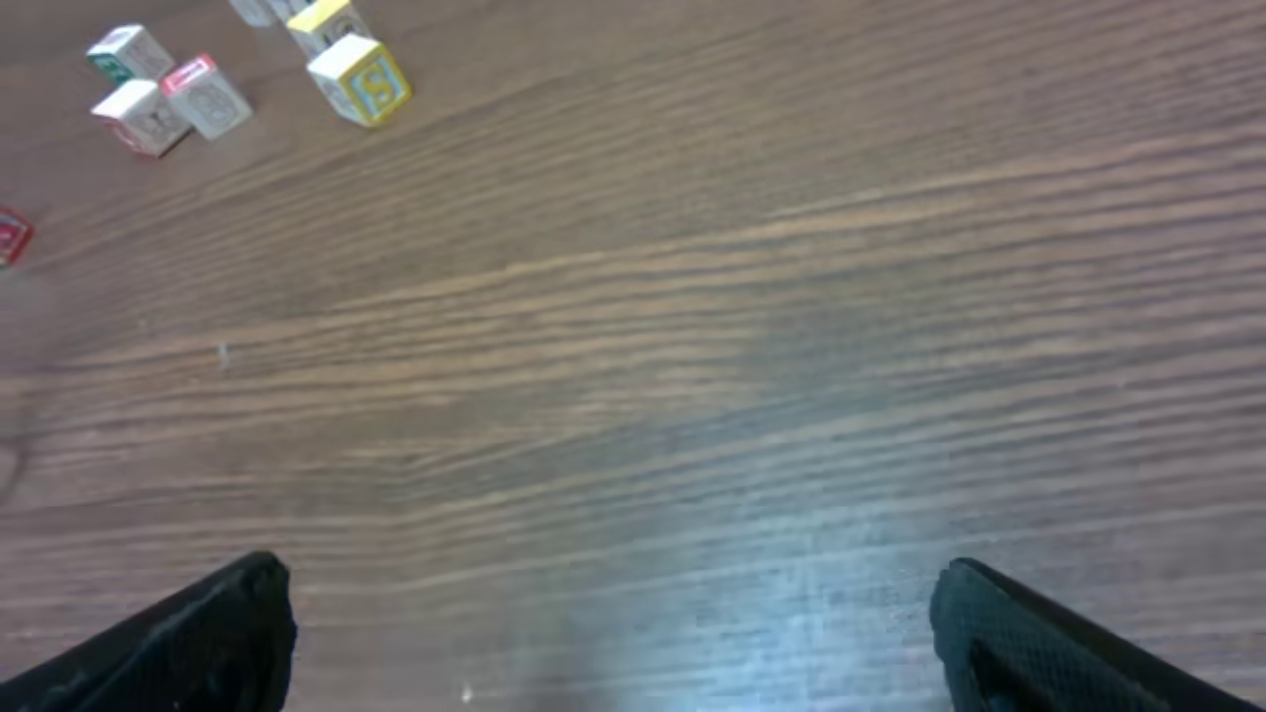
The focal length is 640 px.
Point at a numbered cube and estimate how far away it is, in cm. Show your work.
Pixel: (129, 58)
Edges: (110, 78), (151, 37)
Apparent size = √((151 − 110)² + (78 − 37)²) = 58 px
True size ≈ 4.0 cm
Depth = focal length × true size / apparent size = 640 × 4.0 / 58 = 44.1 cm
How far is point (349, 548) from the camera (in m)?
0.188
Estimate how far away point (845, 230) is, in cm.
20.3
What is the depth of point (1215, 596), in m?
0.126
